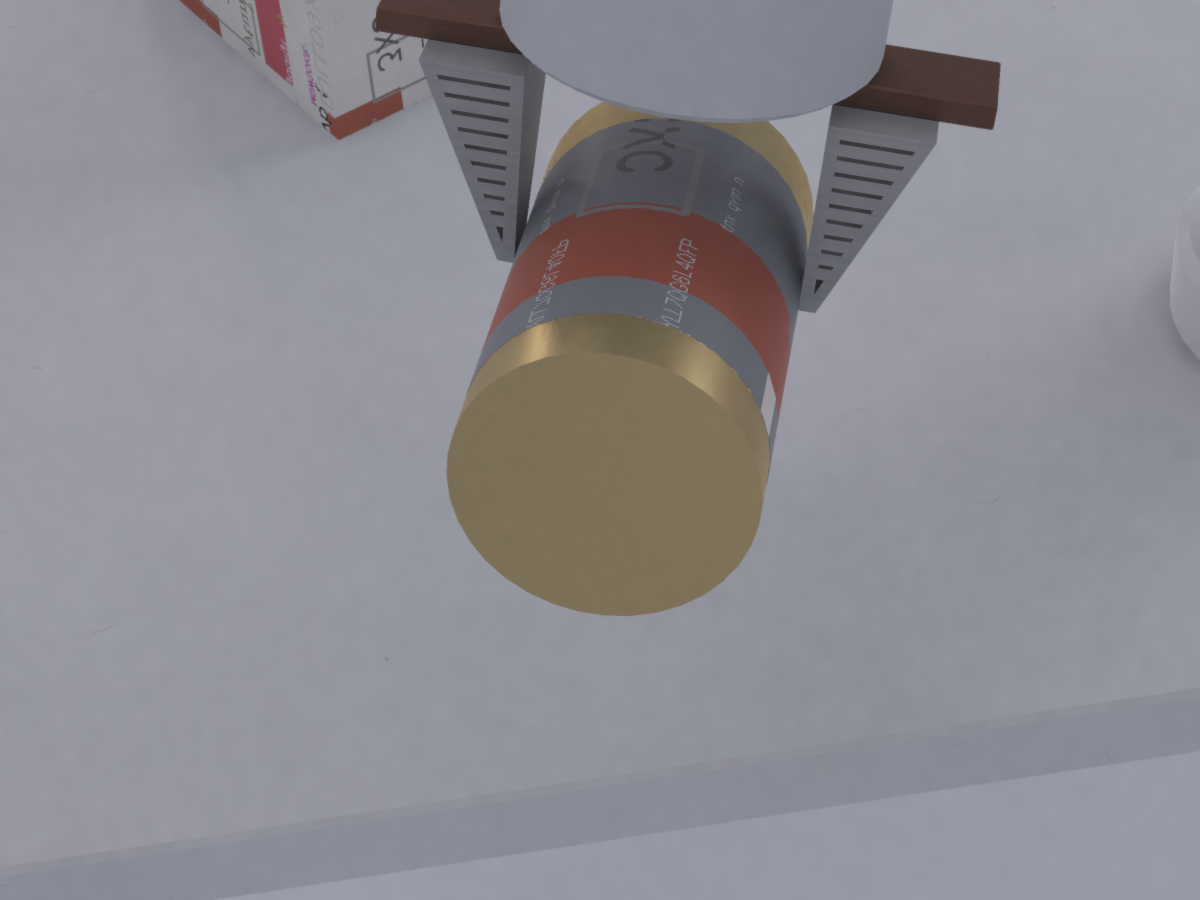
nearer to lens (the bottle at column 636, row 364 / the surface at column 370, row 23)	the bottle at column 636, row 364
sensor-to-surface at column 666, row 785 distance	82 cm
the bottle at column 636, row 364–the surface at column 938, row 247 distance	45 cm
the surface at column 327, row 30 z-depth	101 cm
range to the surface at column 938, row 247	98 cm
